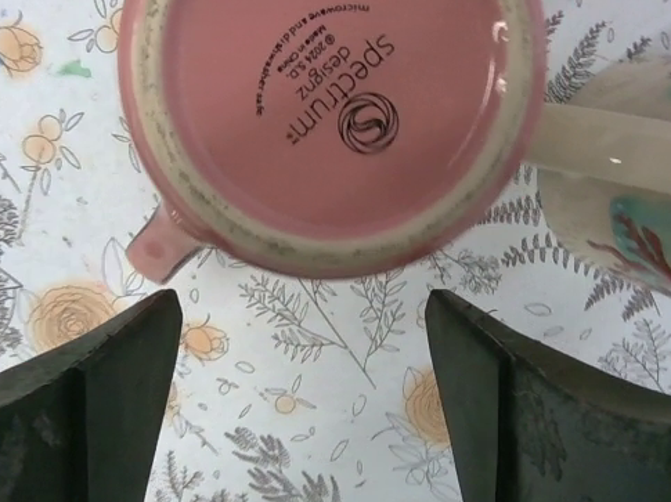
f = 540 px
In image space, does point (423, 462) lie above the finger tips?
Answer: No.
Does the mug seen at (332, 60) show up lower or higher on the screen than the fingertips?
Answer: Higher.
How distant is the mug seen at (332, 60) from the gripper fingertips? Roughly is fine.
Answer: Roughly 7cm.
